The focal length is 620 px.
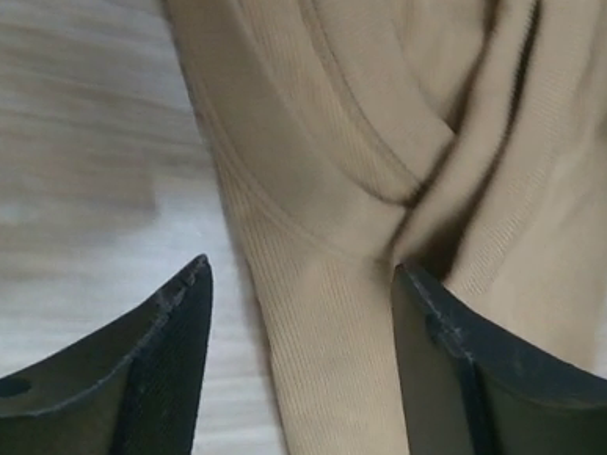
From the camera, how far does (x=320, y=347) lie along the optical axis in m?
0.207

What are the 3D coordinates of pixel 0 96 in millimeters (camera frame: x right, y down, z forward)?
(-66, -29, 134)

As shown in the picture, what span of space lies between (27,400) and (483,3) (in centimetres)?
17.0

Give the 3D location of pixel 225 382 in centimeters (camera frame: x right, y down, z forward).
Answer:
(-2.4, 4.8, 19.6)

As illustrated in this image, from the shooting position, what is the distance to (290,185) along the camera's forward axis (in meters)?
0.170

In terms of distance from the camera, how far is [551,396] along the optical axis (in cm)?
6.9

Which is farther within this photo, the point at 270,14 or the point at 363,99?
the point at 363,99

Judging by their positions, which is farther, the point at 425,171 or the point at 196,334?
the point at 425,171

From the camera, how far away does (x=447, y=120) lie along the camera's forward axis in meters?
0.193

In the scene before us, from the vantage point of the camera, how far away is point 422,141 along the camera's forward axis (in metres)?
0.187

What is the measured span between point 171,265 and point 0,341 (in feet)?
0.150

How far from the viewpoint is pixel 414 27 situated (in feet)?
0.585

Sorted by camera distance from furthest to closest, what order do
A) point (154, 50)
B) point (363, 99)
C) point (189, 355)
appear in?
1. point (363, 99)
2. point (154, 50)
3. point (189, 355)

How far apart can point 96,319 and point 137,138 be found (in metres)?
0.050

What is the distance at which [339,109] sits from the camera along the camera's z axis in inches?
6.74

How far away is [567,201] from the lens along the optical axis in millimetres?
219

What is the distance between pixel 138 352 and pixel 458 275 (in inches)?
5.00

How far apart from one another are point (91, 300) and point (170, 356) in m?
0.069

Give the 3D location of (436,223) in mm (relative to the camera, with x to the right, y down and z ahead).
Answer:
(42, -1, 195)

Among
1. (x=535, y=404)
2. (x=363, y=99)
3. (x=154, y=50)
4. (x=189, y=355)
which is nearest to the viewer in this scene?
(x=535, y=404)

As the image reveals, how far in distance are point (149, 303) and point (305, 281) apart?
0.264 feet

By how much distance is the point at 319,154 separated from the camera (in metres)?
0.166

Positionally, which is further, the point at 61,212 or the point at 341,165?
the point at 341,165
